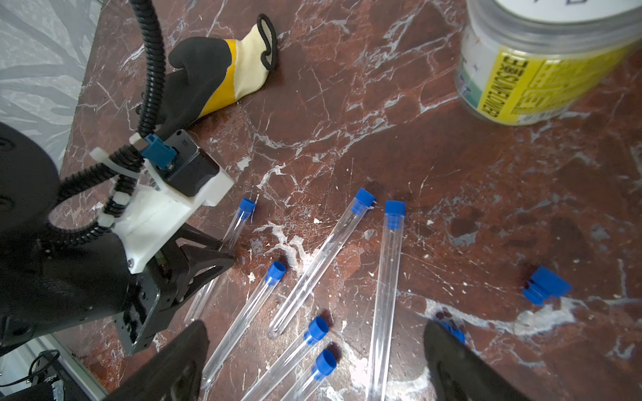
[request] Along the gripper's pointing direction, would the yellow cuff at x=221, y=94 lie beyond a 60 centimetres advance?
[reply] No.
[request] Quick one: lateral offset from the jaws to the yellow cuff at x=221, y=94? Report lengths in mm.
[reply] 118 to the left
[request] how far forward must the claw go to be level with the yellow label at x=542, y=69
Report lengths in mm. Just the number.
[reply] 67
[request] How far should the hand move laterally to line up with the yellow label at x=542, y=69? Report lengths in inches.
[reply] 4.5 to the right
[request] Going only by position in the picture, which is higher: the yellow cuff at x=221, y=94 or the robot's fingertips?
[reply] The yellow cuff at x=221, y=94.
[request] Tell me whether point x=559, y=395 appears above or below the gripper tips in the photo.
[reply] Below.
